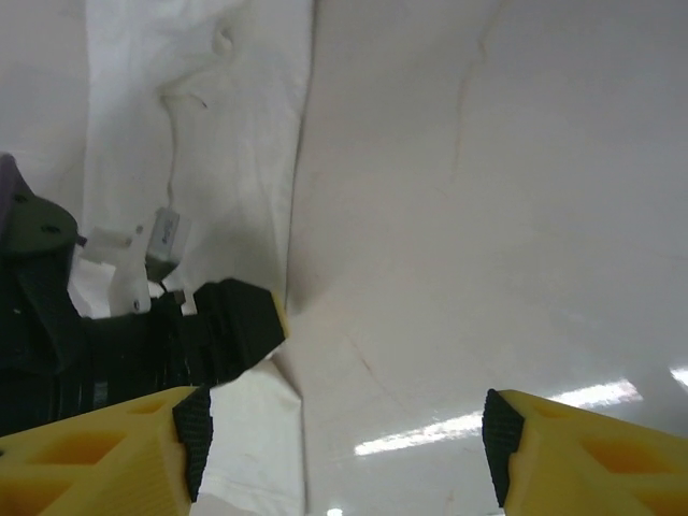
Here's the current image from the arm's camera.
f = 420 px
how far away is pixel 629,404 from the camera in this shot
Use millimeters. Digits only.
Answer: 238
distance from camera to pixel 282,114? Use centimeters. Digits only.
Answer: 32.5
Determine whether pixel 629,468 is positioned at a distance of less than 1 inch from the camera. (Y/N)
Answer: N
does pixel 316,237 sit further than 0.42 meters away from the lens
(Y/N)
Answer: N
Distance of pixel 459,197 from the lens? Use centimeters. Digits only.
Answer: 27.1
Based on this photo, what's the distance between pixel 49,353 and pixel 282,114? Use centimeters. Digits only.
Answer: 22.1
